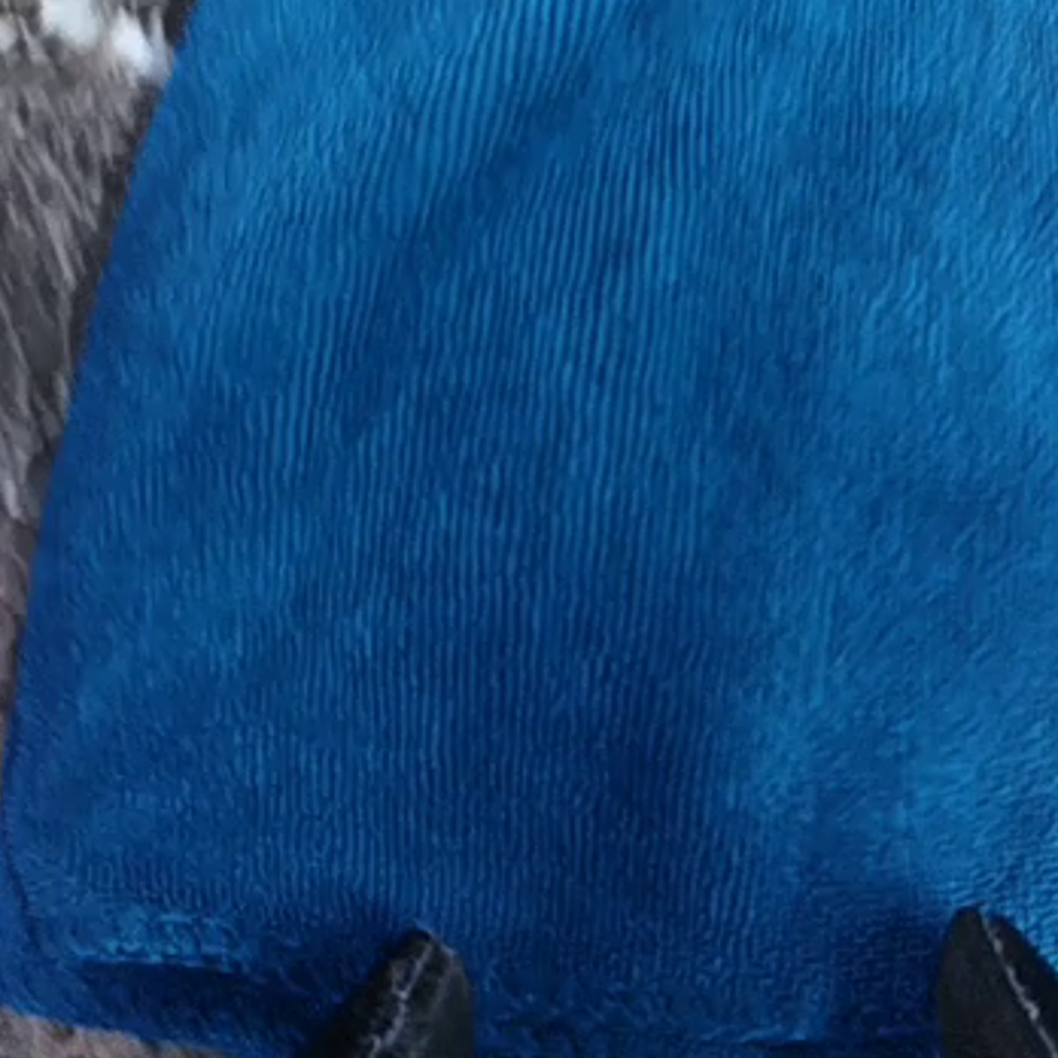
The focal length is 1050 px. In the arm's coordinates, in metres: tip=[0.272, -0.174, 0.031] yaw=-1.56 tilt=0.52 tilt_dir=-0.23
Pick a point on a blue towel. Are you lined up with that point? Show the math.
Blue towel: at (670, 448)
Going straight down, the gripper lands at: (690, 923)
Offset right in the picture: about -0.001 m
Offset up in the picture: about 0.053 m
Picture right, in the arm's axes = (cos(yaw), sin(yaw)) = (cos(-1.56), sin(-1.56)) = (0.011, -1.000)
Picture up, in the arm's axes = (-sin(yaw), cos(yaw)) = (1.000, 0.011)
Move = offset right * picture right + offset up * picture up = -0.001 * (0.011, -1.000) + 0.053 * (1.000, 0.011) = (0.053, 0.002) m
Target = tip + move = (0.272, -0.174) + (0.053, 0.002) = (0.325, -0.172) m
Distance to move = sqrt(0.053^2 + 0.002^2) = 0.053 m
Lined up (within 0.02 m)? 0.053 >= 0.02, so no
